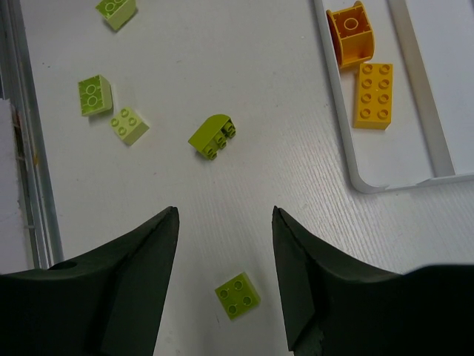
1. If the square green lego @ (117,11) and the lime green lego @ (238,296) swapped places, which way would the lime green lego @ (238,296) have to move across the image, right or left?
Left.
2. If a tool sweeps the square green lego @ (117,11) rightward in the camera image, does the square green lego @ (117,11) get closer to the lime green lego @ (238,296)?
Yes.
